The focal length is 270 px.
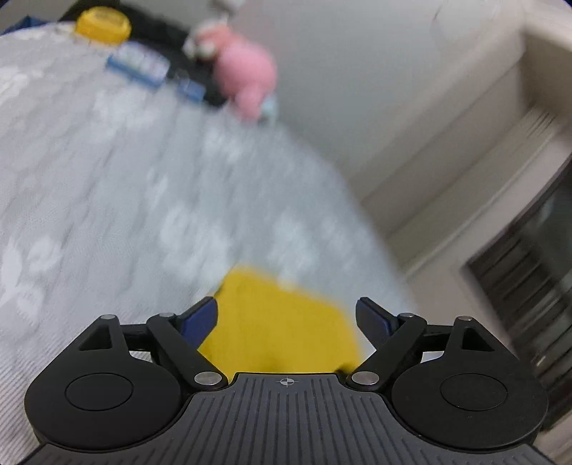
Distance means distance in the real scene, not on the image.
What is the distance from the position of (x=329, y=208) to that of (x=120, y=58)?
0.720 meters

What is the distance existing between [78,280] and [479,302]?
1.869m

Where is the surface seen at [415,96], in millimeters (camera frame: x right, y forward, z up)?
(708, 1199, 763)

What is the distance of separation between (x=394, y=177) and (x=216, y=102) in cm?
125.8

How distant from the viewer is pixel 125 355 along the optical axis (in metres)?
0.062

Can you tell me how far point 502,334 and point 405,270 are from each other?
83.0 cm

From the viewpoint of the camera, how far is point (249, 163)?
594mm

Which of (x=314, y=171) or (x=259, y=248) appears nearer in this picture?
(x=259, y=248)

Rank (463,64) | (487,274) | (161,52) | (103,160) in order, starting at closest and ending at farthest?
(103,160) → (161,52) → (463,64) → (487,274)

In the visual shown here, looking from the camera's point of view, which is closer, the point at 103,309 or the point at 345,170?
the point at 103,309

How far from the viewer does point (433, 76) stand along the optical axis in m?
1.118

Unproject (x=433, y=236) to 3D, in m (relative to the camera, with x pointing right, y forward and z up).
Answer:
(1.008, 1.639, -0.001)

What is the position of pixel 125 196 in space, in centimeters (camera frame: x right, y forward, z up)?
(-18.0, 26.1, 4.4)

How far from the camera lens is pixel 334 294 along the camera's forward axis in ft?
1.548

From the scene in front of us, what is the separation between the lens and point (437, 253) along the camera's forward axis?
1.629m

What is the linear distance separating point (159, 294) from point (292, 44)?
1.173 metres

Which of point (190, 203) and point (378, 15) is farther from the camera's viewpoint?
point (378, 15)

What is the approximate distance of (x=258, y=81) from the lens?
809mm

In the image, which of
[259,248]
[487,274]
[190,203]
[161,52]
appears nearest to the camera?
[190,203]

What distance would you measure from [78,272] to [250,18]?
1.167 meters

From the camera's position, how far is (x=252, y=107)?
80.7 centimetres

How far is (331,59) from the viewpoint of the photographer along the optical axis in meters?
1.034

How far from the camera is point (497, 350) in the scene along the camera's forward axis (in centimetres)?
6.2
